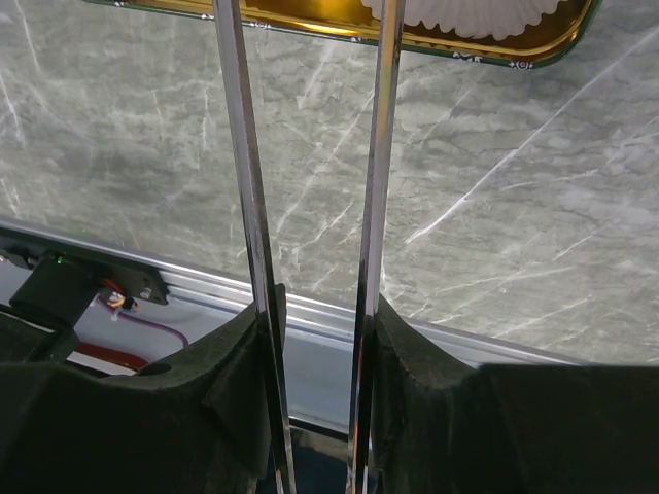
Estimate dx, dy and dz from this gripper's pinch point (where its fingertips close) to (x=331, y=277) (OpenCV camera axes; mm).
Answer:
(0, 9, 193)

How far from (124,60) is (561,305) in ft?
1.064

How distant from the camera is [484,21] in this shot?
12.4 centimetres

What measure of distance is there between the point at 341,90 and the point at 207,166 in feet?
0.379

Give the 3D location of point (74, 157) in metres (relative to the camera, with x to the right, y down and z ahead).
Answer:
(-0.196, -0.065, 0.299)

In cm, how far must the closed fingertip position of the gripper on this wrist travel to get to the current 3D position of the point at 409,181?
11.4

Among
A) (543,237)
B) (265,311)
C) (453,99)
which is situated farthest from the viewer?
(543,237)

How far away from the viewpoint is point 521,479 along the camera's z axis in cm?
2.8

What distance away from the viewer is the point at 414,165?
0.227 metres

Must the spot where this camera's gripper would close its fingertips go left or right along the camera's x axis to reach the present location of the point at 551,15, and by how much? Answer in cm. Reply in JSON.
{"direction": "right", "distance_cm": 6.8}

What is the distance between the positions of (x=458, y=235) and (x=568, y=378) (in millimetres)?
238

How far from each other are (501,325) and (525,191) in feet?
0.500

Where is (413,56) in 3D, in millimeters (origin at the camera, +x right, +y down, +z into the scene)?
(34, -84, 179)

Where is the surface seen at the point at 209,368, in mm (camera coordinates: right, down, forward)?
(-24, 23, 75)

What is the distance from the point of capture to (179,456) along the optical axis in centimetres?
5.8

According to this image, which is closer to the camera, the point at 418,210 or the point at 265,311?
the point at 265,311

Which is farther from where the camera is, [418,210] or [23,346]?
[23,346]

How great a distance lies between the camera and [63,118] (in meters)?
0.269

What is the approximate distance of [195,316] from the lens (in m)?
0.484

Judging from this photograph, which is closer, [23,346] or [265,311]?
[265,311]

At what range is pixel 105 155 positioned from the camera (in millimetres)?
289

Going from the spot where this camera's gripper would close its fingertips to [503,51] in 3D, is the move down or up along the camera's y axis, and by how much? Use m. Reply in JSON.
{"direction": "up", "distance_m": 0.076}

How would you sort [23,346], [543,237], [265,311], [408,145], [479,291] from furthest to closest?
[23,346] > [479,291] > [543,237] > [408,145] > [265,311]

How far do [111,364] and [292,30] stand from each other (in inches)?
27.71

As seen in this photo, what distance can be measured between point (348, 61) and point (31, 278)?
397 mm

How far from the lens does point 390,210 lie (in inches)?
10.24

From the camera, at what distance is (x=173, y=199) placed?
0.310 metres
